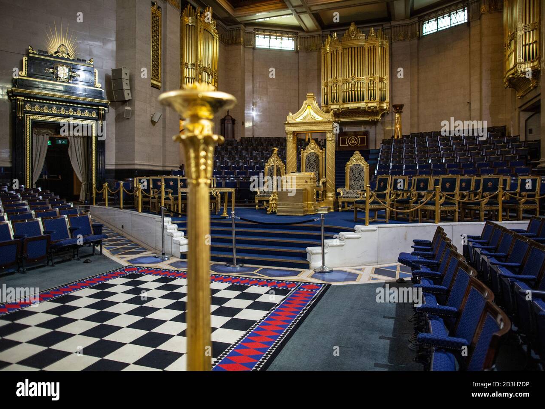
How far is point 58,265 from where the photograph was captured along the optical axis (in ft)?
19.4

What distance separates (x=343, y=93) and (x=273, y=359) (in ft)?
48.0

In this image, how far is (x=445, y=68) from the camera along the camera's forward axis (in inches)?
591

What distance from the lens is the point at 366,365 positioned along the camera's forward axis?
2636mm

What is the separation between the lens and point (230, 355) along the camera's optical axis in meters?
2.83

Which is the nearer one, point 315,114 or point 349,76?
point 315,114

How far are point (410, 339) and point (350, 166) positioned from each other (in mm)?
6887

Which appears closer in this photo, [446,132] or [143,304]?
[143,304]

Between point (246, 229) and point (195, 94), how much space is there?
18.8 feet

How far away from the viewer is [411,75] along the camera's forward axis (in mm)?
15972

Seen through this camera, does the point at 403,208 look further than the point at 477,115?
No

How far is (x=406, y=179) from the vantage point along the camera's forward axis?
815 cm

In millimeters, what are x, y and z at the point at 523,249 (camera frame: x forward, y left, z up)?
(3502, -2339, -416)

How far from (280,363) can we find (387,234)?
3.73 m

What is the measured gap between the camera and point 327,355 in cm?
280

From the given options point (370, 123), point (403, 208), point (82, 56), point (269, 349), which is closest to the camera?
point (269, 349)

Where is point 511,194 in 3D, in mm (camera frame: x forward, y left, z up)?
(6591, -4192, 176)

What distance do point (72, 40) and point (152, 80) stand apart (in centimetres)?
236

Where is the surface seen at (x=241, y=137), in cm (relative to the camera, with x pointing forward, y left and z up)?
(1605, 131, 284)

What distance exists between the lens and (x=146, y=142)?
38.6 feet

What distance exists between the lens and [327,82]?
52.7 ft

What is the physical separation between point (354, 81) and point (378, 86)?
100 centimetres
